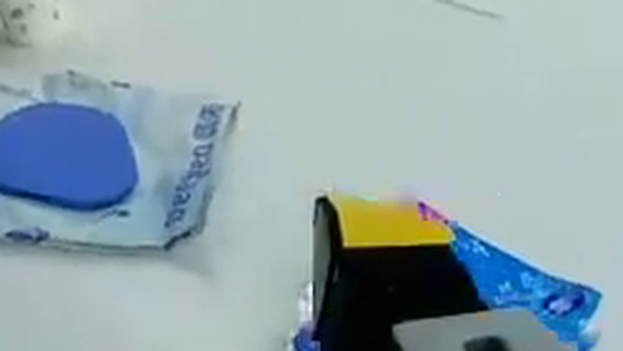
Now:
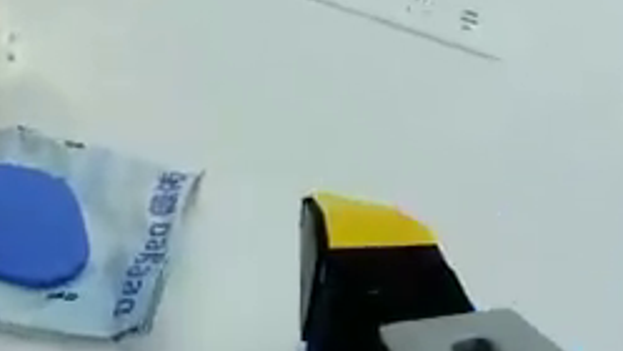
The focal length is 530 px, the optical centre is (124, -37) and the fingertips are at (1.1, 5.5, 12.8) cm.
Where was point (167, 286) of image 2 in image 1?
[213, 199]
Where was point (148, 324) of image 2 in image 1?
[200, 228]
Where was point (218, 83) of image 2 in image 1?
[248, 35]
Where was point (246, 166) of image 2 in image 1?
[276, 102]
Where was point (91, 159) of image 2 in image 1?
[136, 96]
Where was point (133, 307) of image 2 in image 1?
[184, 215]
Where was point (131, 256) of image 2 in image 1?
[177, 176]
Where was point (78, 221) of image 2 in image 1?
[127, 149]
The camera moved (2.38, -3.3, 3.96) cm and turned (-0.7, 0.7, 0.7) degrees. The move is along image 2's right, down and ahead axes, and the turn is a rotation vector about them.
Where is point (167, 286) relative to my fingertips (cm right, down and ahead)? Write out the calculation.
Same point in image 1: (213, 199)
Lens distortion: too large to triangulate
Depth ~ 22.6 cm
Right of the camera ~ 2.1 cm
Down from the camera ~ 16.0 cm
From the fingertips = (right, down, depth) - fingertips = (2.1, 16.0, 22.6) - (1.1, 5.5, 12.8) = (1.0, 10.5, 9.8) cm
Is that point where the fingertips would close? no
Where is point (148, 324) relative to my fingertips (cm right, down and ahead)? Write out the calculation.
Same point in image 1: (200, 228)
Lens distortion: too large to triangulate
Depth ~ 18.8 cm
Right of the camera ~ 1.0 cm
Down from the camera ~ 15.4 cm
From the fingertips = (right, down, depth) - fingertips = (1.0, 15.4, 18.8) - (1.1, 5.5, 12.8) = (-0.1, 9.9, 6.0) cm
Is that point where the fingertips would close? no
